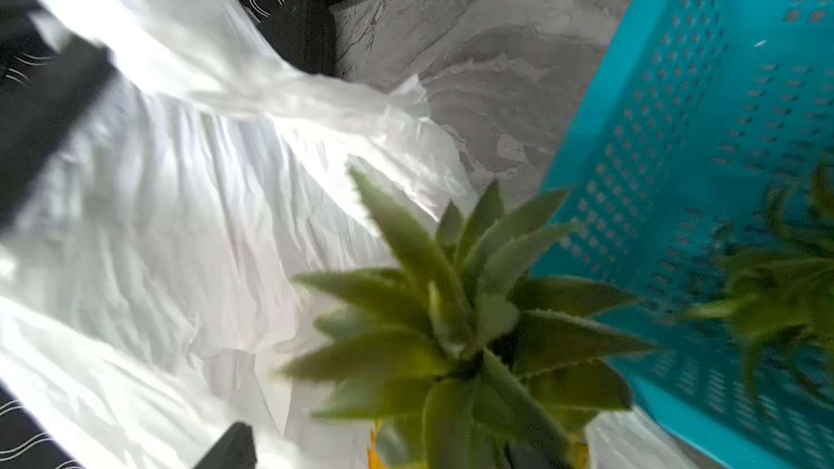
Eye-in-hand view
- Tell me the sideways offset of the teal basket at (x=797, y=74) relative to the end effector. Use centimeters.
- Right: 25.8 cm
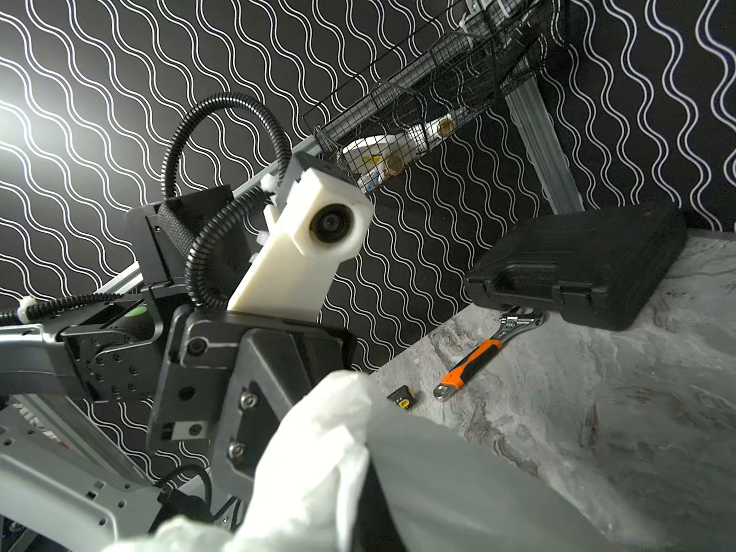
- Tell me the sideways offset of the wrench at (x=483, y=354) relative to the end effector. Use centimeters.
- Right: 19.5 cm
